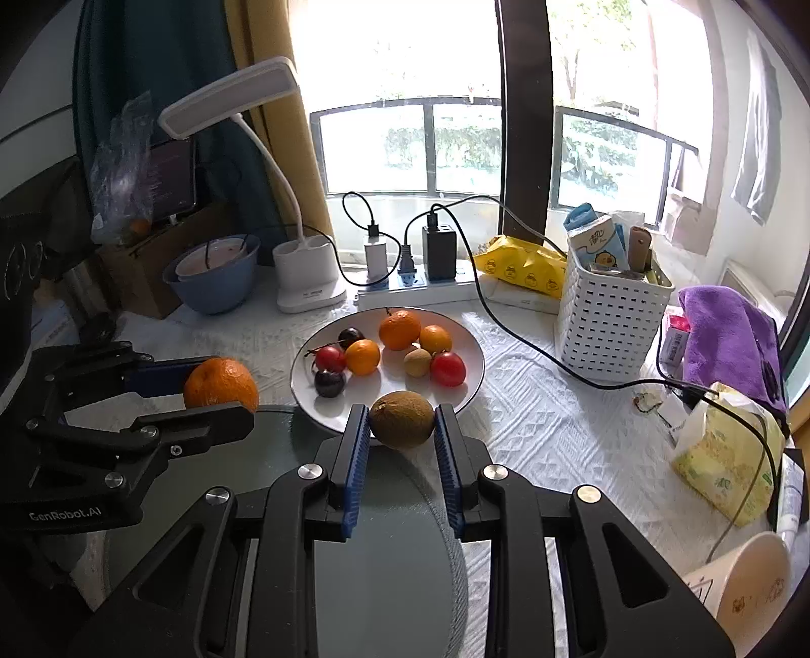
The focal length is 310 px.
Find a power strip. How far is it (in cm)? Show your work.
Pixel: (400, 289)
Endpoints: (357, 294), (474, 278)
Apparent size = √((474 - 357)² + (294 - 278)²) = 118 px
Physical size ≈ 15.3 cm
Distance = focal length · physical size / apparent size = 310 · 15.3 / 118 = 40.2 cm
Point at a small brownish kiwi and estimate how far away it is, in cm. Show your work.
Pixel: (400, 419)
Endpoints: (369, 419), (434, 419)
Apparent size = 434 - 369 = 65 px
Physical size ≈ 2.4 cm
Distance = focal length · physical size / apparent size = 310 · 2.4 / 65 = 11.4 cm
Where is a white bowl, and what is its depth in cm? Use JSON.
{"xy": [223, 250], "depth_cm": 44.2}
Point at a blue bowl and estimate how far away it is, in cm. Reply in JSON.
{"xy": [215, 291], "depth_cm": 37.3}
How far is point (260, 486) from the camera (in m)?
0.207
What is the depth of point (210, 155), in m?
0.449
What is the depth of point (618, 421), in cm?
22.3
